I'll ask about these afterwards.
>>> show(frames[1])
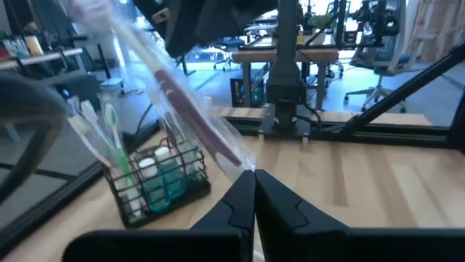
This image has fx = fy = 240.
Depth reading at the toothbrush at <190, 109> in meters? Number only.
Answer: 0.11
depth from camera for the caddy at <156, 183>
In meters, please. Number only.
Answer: 0.37
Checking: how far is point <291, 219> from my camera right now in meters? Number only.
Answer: 0.06
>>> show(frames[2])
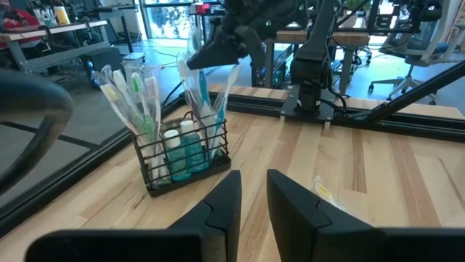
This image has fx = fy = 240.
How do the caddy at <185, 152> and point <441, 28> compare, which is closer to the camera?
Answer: caddy at <185, 152>
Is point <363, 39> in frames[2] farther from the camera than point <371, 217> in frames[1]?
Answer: Yes.
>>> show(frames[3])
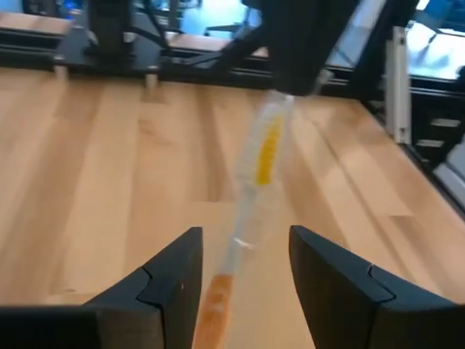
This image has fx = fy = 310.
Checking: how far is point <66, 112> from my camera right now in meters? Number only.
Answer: 0.32
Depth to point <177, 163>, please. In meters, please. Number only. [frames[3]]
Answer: 0.30
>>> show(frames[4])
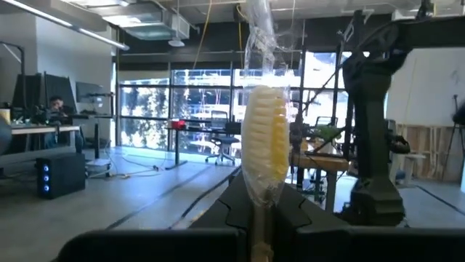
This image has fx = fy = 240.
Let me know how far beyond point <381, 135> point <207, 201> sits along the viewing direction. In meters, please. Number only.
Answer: 2.45
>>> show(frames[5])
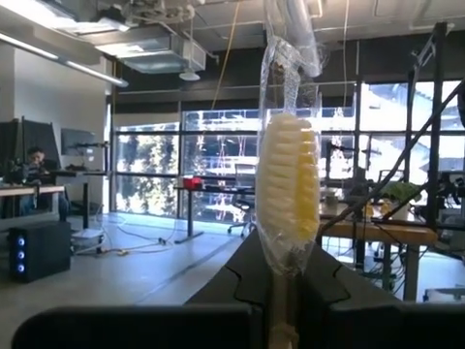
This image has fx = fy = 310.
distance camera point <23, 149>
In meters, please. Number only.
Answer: 3.39
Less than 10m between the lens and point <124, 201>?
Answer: Yes.
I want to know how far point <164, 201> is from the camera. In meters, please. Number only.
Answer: 5.15
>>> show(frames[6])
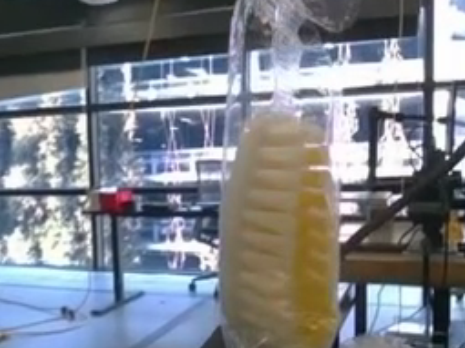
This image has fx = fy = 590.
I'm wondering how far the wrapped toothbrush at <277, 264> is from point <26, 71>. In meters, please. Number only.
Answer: 5.57
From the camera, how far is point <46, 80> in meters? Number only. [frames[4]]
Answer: 3.17
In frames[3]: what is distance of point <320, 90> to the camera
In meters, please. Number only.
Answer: 0.47
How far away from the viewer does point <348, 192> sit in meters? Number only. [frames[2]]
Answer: 0.38
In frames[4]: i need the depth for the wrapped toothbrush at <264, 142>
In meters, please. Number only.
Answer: 0.07
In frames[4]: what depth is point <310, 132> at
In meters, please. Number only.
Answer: 2.10
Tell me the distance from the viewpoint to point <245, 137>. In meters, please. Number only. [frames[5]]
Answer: 4.81
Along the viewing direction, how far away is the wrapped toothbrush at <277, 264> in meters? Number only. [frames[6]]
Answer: 0.07
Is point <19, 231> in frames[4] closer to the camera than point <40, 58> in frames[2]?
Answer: Yes.
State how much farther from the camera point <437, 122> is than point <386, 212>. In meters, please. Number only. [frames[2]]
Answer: 0.17
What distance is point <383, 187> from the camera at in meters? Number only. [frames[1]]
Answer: 0.41
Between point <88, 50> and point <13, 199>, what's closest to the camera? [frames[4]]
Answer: point <13, 199>
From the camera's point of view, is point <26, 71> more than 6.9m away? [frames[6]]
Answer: No.
